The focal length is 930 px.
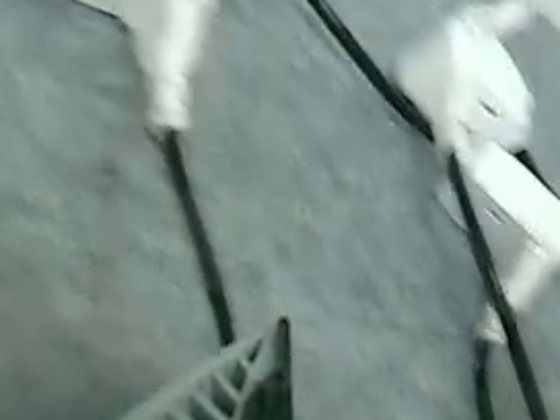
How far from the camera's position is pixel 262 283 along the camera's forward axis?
25.4cm

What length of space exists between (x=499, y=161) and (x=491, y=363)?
2.76 inches

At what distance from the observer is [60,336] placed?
0.205 meters

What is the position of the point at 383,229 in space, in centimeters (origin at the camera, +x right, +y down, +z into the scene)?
(3.4, 0.6, 30.3)

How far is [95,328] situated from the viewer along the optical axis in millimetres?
212

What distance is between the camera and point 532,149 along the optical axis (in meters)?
0.403

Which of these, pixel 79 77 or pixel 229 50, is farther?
pixel 229 50

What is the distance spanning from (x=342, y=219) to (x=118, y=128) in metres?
0.081

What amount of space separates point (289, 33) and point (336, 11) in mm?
34

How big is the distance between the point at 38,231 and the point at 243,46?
0.346 feet

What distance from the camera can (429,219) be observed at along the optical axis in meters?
0.324

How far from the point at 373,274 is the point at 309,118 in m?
0.055

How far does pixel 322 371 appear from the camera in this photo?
0.840ft

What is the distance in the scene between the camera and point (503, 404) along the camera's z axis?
31.0cm

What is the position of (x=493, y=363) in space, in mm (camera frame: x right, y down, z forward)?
(73, 53, 316)

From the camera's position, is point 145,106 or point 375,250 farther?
point 375,250

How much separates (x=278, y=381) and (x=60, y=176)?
122 millimetres

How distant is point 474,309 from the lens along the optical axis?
321mm

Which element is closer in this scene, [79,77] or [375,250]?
[79,77]

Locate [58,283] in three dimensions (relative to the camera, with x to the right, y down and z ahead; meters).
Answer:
(-0.048, 0.016, 0.210)

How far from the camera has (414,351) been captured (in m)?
0.288
